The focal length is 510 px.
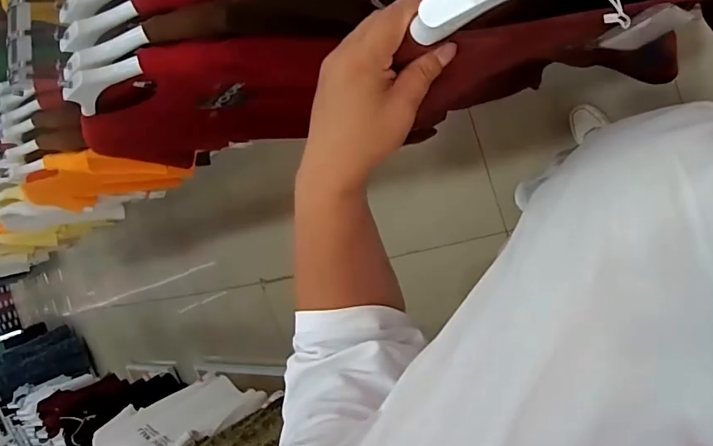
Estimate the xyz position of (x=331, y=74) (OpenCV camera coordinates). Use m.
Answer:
(-0.019, -0.096, 0.330)

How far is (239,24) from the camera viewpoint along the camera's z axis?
1.790 ft

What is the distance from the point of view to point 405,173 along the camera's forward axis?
1551 millimetres

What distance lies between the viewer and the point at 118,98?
2.264ft

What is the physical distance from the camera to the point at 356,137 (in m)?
0.33

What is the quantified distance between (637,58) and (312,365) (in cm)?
60.1

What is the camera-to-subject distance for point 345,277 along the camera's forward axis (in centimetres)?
37.8

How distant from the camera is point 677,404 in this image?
0.17 meters

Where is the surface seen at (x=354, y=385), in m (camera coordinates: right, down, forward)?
(-0.006, 0.109, 0.334)

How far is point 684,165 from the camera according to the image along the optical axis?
0.865ft

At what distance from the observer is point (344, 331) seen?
392 millimetres

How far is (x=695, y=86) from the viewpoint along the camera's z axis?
3.354 feet

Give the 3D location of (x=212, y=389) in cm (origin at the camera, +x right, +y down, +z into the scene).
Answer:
(-53.6, 58.5, 169.1)
